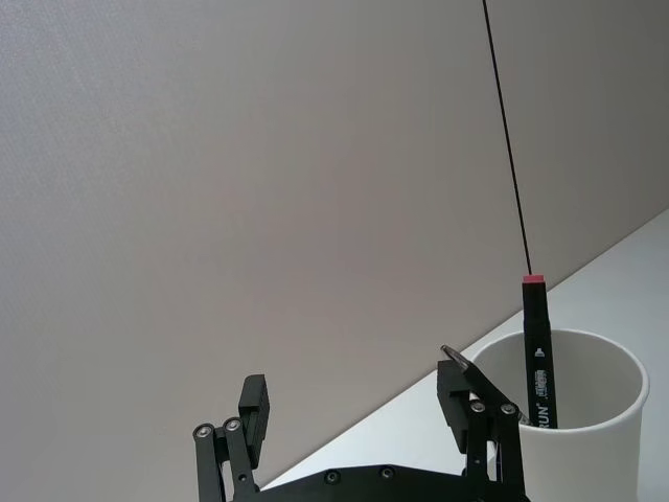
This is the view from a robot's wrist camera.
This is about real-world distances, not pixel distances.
Q1. What is the Euclidean distance between the spot at <590, 281> and the spot at <46, 208>? Round it.
A1. 22 inches

Q2. the depth at the spot at <208, 388>? Round it.
A2. 13 inches

Q3. How far back from the lens is the spot at <269, 430>? Round it.
A3. 14 inches

